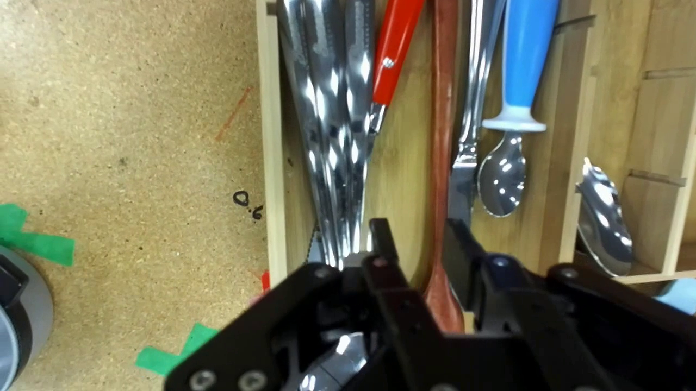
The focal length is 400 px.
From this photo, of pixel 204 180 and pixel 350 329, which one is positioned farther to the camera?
pixel 204 180

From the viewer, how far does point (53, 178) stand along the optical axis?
29.8cm

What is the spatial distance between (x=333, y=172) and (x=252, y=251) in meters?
0.174

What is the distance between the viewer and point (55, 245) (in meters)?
0.309

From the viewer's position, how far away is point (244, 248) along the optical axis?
332 millimetres

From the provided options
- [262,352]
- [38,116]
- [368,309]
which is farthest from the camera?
[38,116]

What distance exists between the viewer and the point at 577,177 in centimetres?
19.3

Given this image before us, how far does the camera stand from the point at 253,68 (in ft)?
0.990

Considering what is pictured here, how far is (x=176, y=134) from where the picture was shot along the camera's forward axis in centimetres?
30.4

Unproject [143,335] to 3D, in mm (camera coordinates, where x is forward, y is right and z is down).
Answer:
(336, -172, 117)

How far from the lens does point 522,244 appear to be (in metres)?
0.222

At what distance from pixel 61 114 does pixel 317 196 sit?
8.84 inches

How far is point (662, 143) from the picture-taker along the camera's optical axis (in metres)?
0.209

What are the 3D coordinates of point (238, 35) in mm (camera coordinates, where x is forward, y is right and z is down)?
(296, -81, -120)

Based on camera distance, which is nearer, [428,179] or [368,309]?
[368,309]

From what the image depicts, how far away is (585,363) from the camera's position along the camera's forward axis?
0.248 ft

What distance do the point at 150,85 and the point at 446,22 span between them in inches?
8.66

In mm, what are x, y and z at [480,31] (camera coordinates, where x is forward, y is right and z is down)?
(184, 61, -77)

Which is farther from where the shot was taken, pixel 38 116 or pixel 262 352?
pixel 38 116

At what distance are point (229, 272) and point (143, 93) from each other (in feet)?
0.508

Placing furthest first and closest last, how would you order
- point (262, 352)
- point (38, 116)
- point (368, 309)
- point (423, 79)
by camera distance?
1. point (38, 116)
2. point (423, 79)
3. point (368, 309)
4. point (262, 352)

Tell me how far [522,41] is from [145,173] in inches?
10.70

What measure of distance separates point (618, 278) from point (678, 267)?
43 millimetres
